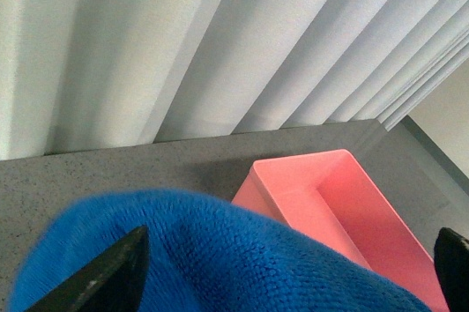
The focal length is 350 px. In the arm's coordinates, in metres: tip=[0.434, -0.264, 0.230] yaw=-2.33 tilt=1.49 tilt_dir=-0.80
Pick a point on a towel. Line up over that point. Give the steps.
Towel: at (245, 294)
Where the gripper would land: (276, 257)
Gap right in the image ≈ -0.004 m
Gap up in the image ≈ -0.008 m
Image right, in the arm's axes = (cos(yaw), sin(yaw)) = (cos(-2.33), sin(-2.33)) = (-0.688, -0.725)
Image up, in the arm's axes = (-sin(yaw), cos(yaw)) = (0.725, -0.688)
Move = gap right × image right + gap up × image up = -0.004 × (-0.688, -0.725) + (-0.008) × (0.725, -0.688) = (-0.003, 0.008) m
Target = tip + move = (0.434, -0.264) + (-0.003, 0.008) = (0.431, -0.256) m
Length of the move = √((-0.003)² + 0.008²) = 0.009 m
Lined up already (within 0.02 m)? 0.009 < 0.02, so yes
